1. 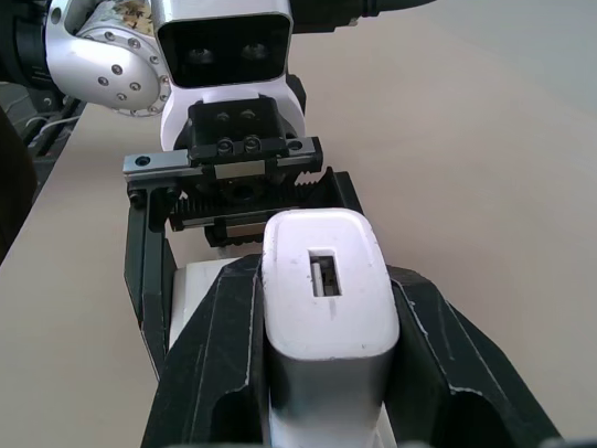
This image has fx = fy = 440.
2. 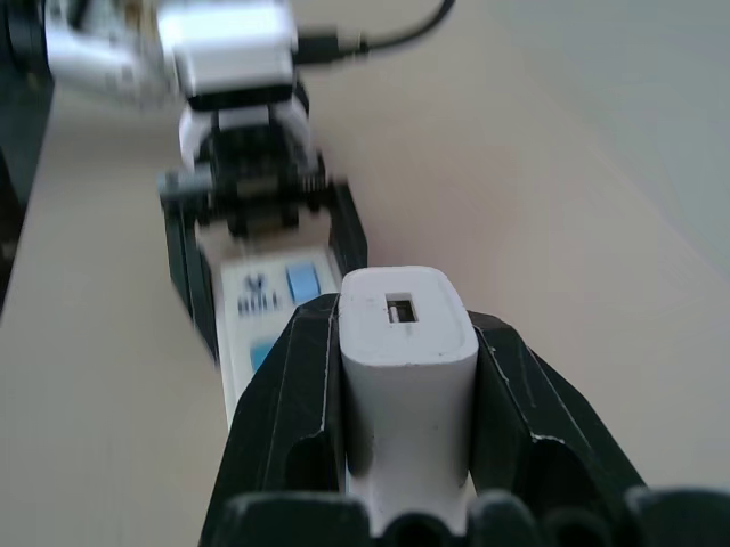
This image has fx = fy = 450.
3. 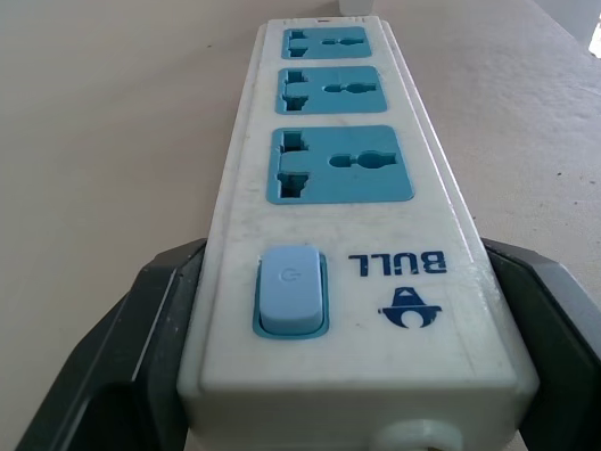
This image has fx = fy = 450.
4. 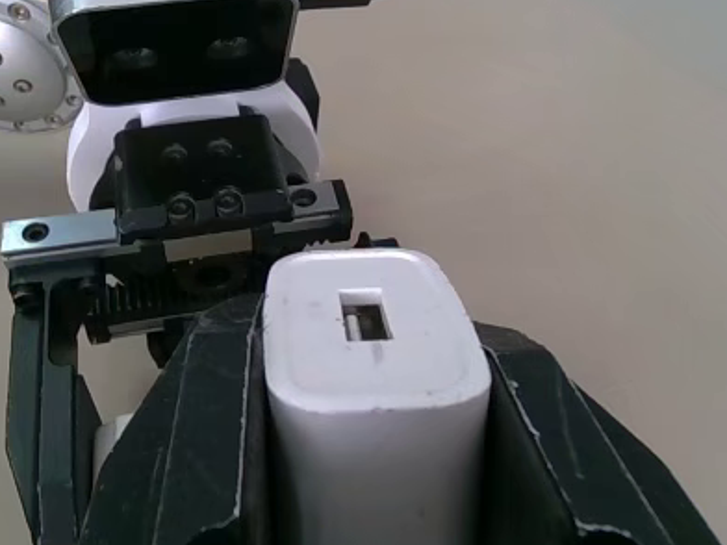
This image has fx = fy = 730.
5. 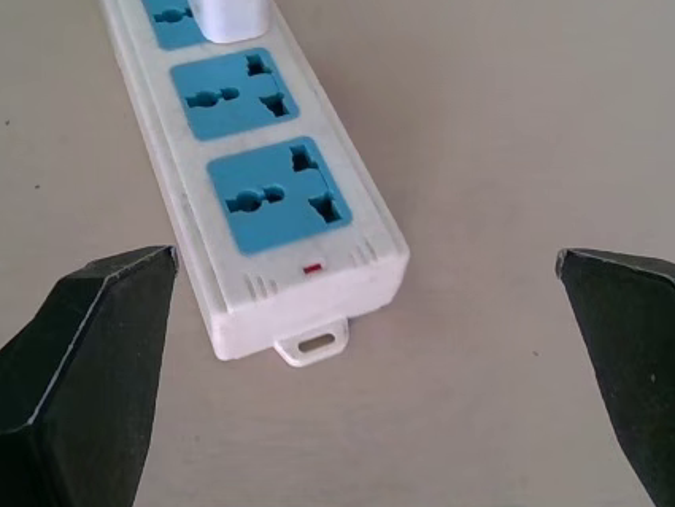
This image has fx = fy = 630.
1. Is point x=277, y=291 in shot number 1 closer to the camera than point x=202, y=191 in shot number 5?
yes
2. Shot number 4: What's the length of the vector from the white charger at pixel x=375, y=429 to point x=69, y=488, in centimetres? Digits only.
6.7
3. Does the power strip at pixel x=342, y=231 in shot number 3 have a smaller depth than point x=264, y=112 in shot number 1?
yes
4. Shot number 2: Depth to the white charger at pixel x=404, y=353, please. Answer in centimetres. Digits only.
7.0
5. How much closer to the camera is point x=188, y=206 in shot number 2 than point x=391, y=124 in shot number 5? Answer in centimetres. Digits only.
5.3
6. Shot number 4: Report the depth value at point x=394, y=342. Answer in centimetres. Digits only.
7.6
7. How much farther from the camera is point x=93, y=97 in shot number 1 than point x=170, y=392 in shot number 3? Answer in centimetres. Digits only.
16.3
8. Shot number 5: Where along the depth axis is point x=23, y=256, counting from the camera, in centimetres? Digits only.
20.2
